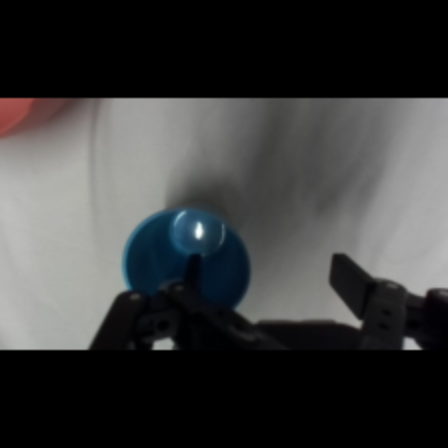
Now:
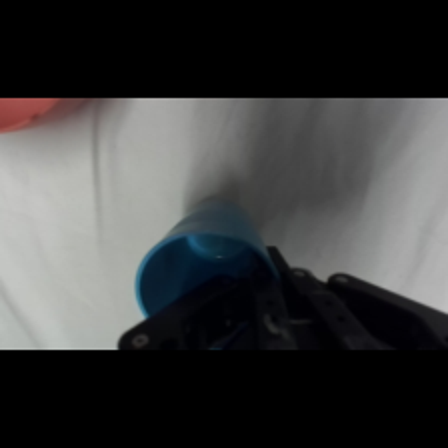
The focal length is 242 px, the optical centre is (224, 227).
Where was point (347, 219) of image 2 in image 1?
[305, 236]
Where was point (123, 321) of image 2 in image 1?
[89, 325]
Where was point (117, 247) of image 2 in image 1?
[85, 253]
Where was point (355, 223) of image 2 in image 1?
[313, 240]
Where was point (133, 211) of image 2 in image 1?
[101, 219]
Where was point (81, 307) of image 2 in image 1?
[48, 310]
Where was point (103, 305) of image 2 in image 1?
[70, 309]
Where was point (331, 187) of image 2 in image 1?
[291, 205]
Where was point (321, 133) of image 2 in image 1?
[282, 155]
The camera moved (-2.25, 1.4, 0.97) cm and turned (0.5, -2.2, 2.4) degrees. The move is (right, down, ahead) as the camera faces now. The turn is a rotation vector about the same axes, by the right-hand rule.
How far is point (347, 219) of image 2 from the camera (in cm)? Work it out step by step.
Same point in image 1: (305, 236)
Lens distortion: small
Without the rotation = (305, 236) rotated by (-0.5, 2.2, -2.4) degrees = (316, 235)
Shift in x = 316 - 347 = -31 px
Pixels from centre = 316 - 224 = 92 px
Depth = (focal length * move right - pixels from centre * move ahead) / shift = (242 * (-2.25) - 92 * 0.97) / (-31) = (-544.5 - 89.24) / (-31) = -633.74 / (-31) = 20.4 cm
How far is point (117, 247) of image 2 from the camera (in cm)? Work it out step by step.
Same point in image 1: (85, 253)
Lens distortion: small
Without the rotation = (85, 253) rotated by (-0.5, 2.2, -2.4) degrees = (98, 260)
Shift in x = 98 - 117 = -19 px
Pixels from centre = 98 - 224 = -126 px
Depth = (focal length * move right - pixels from centre * move ahead) / shift = (242 * (-2.25) - (-126) * 0.97) / (-19) = (-544.5 - (-122.22)) / (-19) = -422.28 / (-19) = 22.2 cm
